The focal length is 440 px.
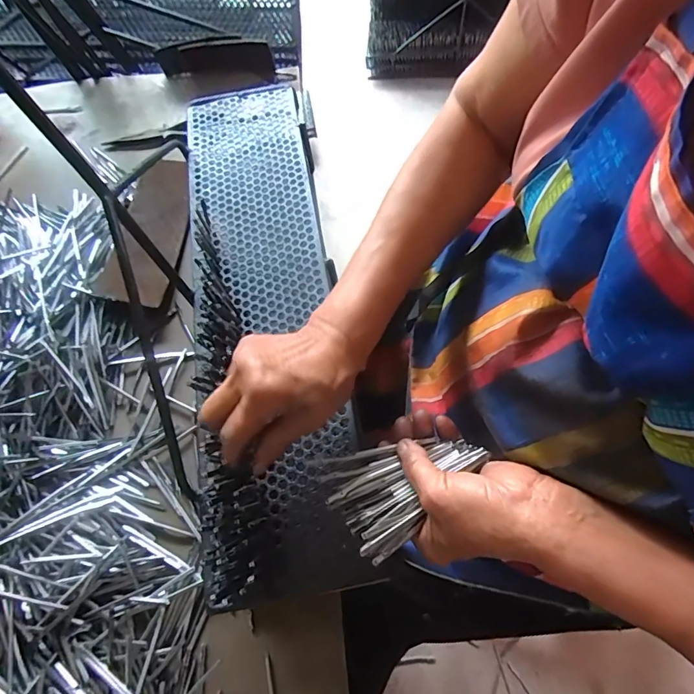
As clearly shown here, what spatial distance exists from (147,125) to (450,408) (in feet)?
2.12

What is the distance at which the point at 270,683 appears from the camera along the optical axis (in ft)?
1.29

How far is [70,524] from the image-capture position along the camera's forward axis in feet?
1.49

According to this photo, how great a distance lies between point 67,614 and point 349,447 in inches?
11.60

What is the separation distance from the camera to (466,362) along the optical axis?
355mm

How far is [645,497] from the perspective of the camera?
0.26 meters

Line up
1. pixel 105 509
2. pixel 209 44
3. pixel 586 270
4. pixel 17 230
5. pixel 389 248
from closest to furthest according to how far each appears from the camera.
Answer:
1. pixel 586 270
2. pixel 389 248
3. pixel 105 509
4. pixel 17 230
5. pixel 209 44

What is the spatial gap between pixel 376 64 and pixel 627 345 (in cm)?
159.9

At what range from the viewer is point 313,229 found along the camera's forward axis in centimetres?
49.5

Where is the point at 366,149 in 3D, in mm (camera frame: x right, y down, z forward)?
(66, -684, 1532)

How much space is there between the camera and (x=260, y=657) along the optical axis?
40.0cm

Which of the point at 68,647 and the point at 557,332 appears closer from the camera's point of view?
the point at 557,332

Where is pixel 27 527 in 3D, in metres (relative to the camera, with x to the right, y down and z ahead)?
(-0.318, 0.180, 0.441)

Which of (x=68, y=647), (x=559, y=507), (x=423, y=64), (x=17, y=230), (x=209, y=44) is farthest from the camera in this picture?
(x=423, y=64)

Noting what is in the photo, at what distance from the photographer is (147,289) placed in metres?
0.55

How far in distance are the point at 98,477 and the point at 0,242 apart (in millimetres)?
372

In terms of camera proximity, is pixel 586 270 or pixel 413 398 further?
pixel 413 398

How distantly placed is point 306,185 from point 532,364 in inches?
13.84

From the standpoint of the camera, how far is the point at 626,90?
19.7 cm

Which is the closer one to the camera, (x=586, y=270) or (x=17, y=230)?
(x=586, y=270)

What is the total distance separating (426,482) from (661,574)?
5.38 inches

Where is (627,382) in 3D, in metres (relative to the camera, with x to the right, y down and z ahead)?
(0.115, 0.014, 0.181)

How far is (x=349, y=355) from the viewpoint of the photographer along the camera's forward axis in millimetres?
326
